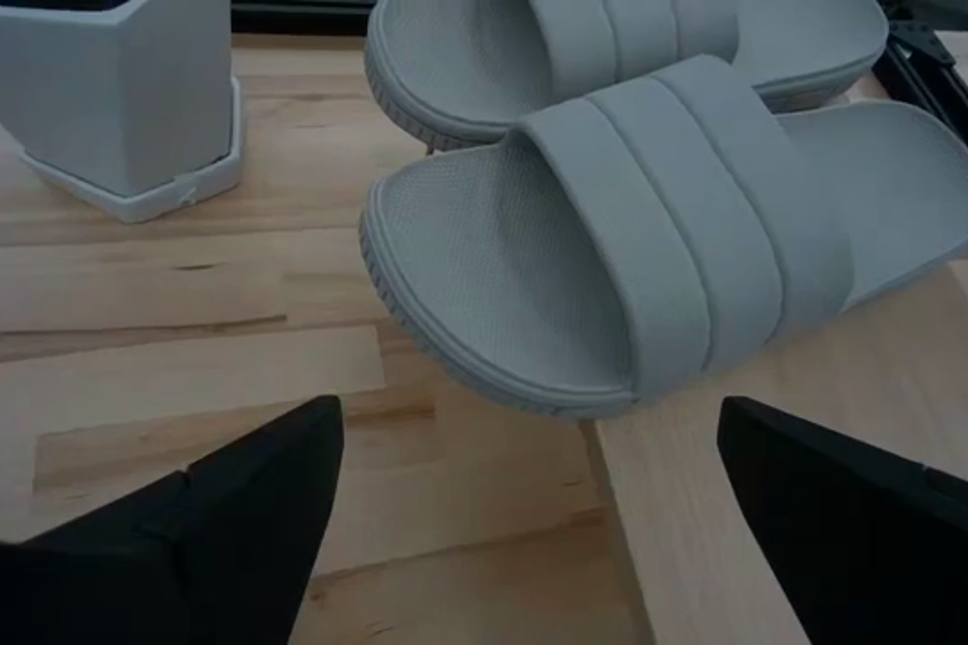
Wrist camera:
> How far do I need to slide sideways to line up with the grey slide near (x=601, y=251)?
Right by 2.5 centimetres
> As the gripper's camera sees it, which way, up or down, to aim at the grey slide near (x=601, y=251)?
Up
> wrist cam says up or down from the tool axis for the strap near (x=612, y=38)?
Up
> In this picture, the strap near (x=612, y=38) is left of the gripper or right?
Right
